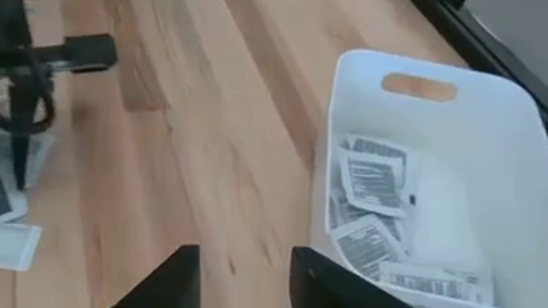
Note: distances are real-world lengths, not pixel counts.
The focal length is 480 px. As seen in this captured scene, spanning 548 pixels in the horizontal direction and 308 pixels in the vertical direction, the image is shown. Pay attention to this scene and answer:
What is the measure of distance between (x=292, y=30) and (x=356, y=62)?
16.3cm

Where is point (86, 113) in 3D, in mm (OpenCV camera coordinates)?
(-154, -34, 378)

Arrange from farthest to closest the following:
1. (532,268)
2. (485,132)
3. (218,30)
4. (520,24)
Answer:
(520,24) → (218,30) → (485,132) → (532,268)

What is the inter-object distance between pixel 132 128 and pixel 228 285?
0.508 feet

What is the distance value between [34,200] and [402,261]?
0.258 meters

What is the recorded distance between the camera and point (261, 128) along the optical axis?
41.0 centimetres

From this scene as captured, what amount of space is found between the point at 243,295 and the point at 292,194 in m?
0.094

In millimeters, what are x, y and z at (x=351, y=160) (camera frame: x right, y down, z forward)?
(58, 6, 384)

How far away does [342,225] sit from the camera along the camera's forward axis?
347 millimetres

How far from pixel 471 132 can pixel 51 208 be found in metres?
0.322

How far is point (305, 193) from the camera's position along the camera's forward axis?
1.219 ft

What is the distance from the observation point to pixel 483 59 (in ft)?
1.702

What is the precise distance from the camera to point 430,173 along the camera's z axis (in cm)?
40.5

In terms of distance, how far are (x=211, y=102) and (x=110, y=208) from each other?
0.452 feet

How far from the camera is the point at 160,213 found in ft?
1.084

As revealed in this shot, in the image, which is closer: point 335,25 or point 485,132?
point 485,132

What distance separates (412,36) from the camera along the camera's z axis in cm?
55.1

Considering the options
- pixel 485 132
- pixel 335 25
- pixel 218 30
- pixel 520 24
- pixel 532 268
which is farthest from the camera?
pixel 520 24

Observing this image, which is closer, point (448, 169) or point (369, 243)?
point (369, 243)

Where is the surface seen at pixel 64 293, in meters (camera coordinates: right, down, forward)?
(-0.128, 0.086, 0.275)

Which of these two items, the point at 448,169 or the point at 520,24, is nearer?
the point at 448,169

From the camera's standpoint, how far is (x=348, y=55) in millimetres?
364

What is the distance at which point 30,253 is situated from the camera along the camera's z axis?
286 mm
